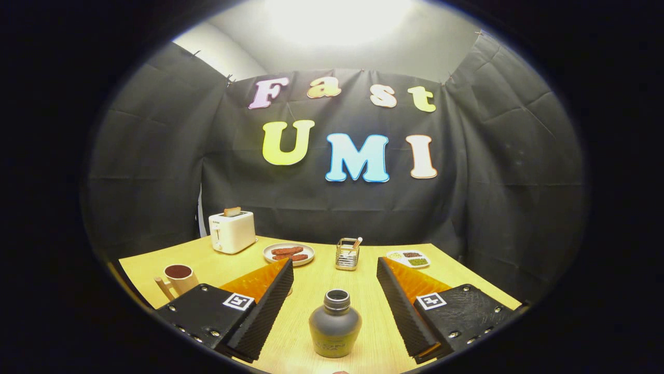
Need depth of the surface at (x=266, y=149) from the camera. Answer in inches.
Roughly 36.2 inches from the viewpoint.
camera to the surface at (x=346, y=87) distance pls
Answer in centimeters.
Roughly 88.2 centimeters from the viewpoint.
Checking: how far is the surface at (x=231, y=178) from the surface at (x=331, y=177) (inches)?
I'd say 26.3 inches.
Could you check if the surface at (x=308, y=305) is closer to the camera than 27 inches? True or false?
True.
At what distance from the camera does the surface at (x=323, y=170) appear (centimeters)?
Close to 86.5 centimeters.
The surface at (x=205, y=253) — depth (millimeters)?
About 490 millimeters.
